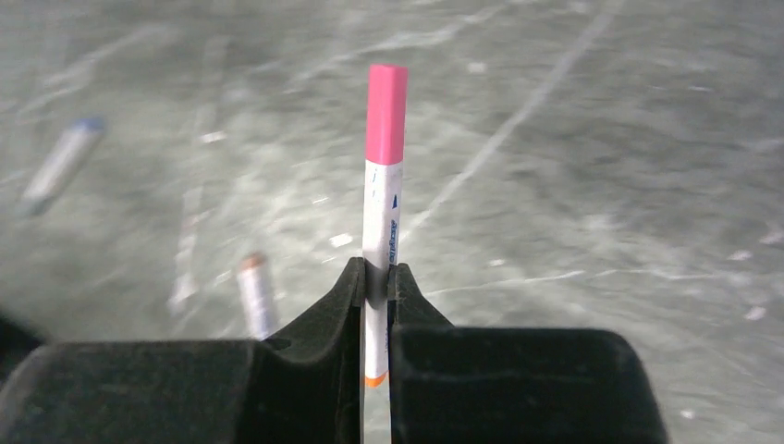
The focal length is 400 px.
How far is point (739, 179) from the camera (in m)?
0.188
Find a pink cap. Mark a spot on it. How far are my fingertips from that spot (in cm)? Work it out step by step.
Where the fingertips would meet: pixel (383, 270), depth ≈ 14.9 cm
Pink cap: pixel (387, 83), depth ≈ 12.2 cm
Forward = object depth - fingertip depth = 12.2 - 14.9 = -2.7 cm
Right of the fingertips ≈ 0.2 cm
Down from the fingertips ≈ -6.0 cm
Total distance = sqrt(forward^2 + right^2 + down^2) = sqrt((-2.7)^2 + 0.2^2 + (-6.0)^2) = 6.6 cm
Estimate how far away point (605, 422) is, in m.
0.030
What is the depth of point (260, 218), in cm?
27.6
